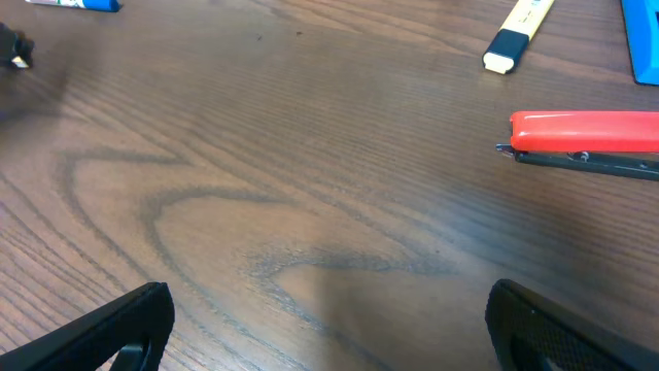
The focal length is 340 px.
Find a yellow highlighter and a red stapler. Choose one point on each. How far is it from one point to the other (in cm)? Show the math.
Yellow highlighter: at (505, 52), depth ≈ 24.9 cm
Red stapler: at (587, 134), depth ≈ 18.4 cm
Gap in the image plane ≈ 7.2 cm
Depth gap = 24.9 − 18.4 = 6.5 cm
Straight-line distance = √(gap in the image plane² + depth gap²) = √(7.2² + 6.5²) = 9.7 cm
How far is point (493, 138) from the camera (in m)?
0.23
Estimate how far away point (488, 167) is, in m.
0.22
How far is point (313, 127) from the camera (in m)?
0.25
